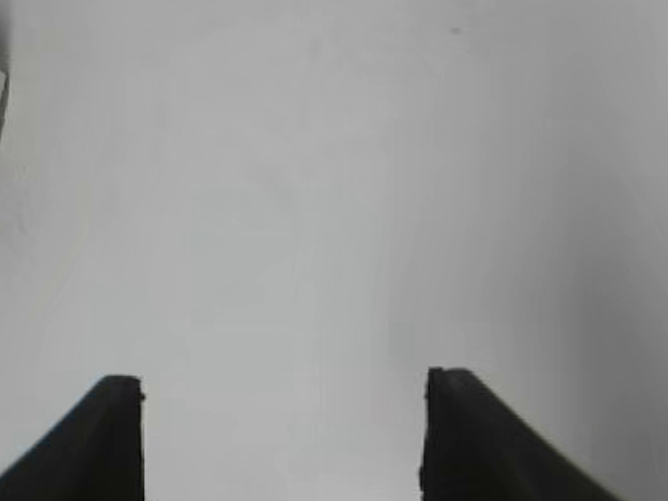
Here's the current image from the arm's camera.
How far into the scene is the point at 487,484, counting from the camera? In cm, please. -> 9.1
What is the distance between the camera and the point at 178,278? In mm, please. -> 374
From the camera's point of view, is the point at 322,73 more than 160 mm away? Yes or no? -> Yes
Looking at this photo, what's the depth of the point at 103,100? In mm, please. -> 409
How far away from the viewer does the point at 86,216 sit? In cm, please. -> 39.5
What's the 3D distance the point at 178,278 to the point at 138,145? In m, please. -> 0.076
